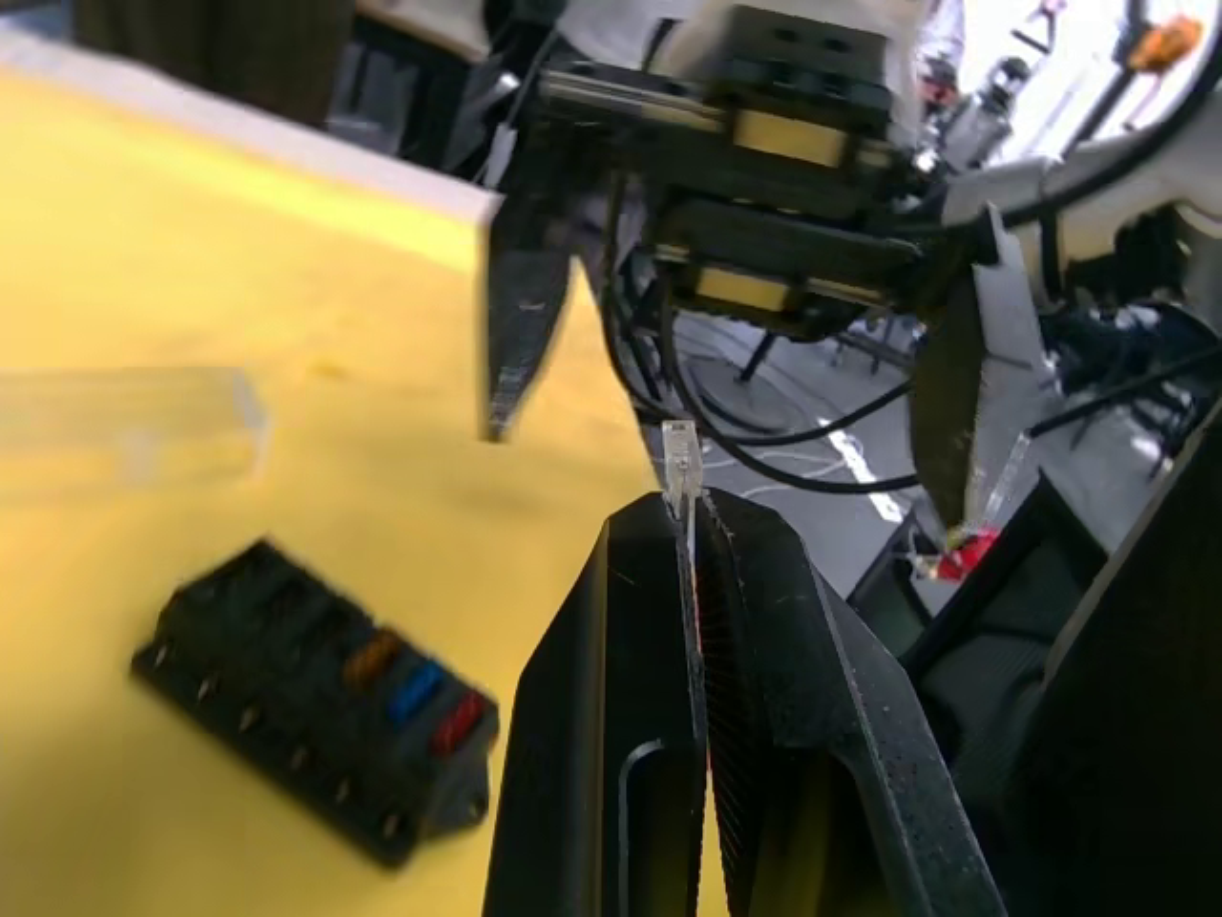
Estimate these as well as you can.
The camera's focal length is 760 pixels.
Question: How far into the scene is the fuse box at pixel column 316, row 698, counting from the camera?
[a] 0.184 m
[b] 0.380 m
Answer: a

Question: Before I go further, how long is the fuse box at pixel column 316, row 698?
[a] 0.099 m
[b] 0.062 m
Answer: a

